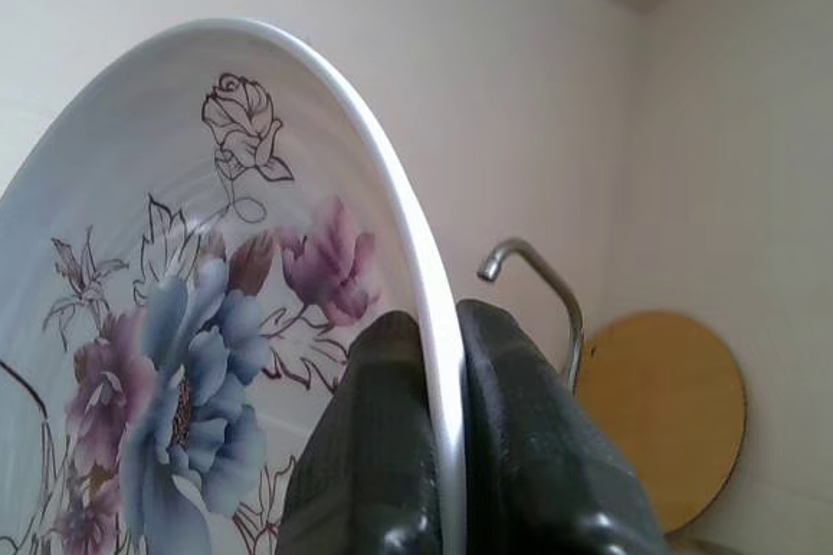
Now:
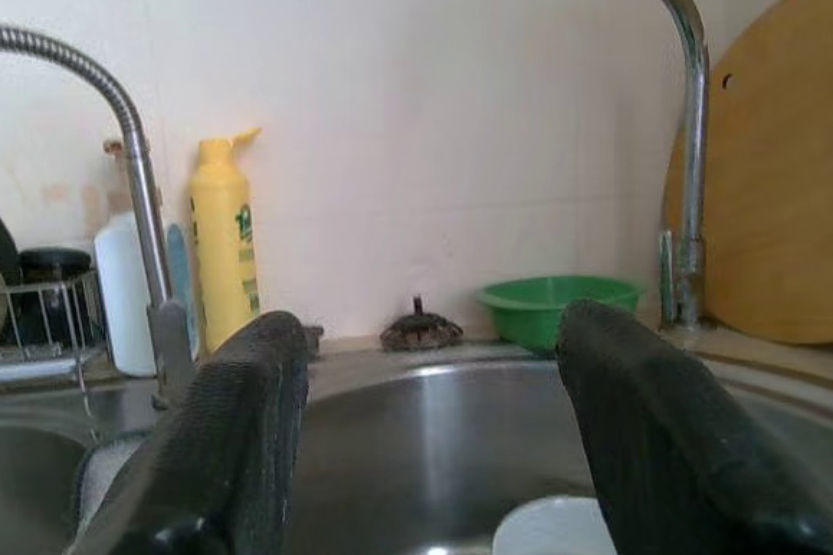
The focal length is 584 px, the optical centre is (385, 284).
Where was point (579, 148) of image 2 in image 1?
hidden
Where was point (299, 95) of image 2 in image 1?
hidden
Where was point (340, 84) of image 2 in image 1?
hidden
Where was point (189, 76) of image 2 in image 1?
hidden
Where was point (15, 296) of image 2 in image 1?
hidden
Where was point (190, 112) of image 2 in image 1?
hidden
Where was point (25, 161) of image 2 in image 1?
hidden
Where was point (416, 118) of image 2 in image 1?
hidden
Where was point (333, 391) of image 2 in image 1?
hidden
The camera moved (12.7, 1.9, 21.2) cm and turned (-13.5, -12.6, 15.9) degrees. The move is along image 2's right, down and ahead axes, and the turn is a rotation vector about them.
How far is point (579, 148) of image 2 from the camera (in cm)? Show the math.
Match in image 1: hidden, so can't triangulate
Estimated depth ≈ 54.8 cm
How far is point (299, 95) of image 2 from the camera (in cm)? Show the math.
Match in image 1: hidden, so can't triangulate
Estimated depth ≈ 50.4 cm
